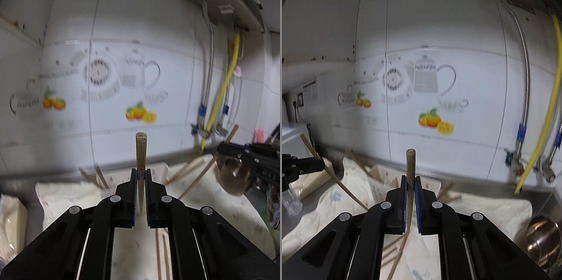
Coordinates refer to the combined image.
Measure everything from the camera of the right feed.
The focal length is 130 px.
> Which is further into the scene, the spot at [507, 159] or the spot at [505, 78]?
The spot at [507, 159]
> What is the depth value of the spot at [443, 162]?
39.7 cm
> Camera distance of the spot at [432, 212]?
7.4 cm
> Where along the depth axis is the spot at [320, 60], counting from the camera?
22.6 cm
